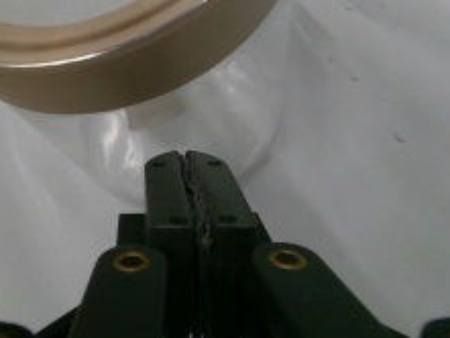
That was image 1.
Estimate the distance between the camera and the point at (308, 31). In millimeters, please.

168 millimeters

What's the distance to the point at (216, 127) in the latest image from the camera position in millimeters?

158 millimeters

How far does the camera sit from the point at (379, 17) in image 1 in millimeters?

168 millimeters

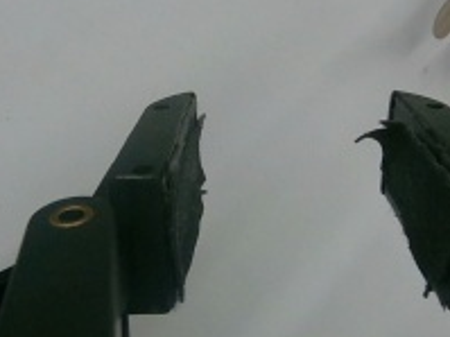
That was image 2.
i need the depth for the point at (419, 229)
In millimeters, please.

91 millimeters

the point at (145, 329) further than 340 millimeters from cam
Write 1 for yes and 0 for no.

0

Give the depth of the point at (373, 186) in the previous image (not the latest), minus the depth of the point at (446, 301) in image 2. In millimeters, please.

66 millimeters

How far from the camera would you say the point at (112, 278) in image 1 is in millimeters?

65 millimeters

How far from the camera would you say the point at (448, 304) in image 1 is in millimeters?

136 millimeters

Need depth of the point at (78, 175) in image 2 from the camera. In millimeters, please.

210 millimeters

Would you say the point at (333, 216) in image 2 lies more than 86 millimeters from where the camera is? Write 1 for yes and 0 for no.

1

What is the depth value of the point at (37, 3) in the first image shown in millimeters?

185 millimeters

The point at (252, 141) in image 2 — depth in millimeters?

223 millimeters

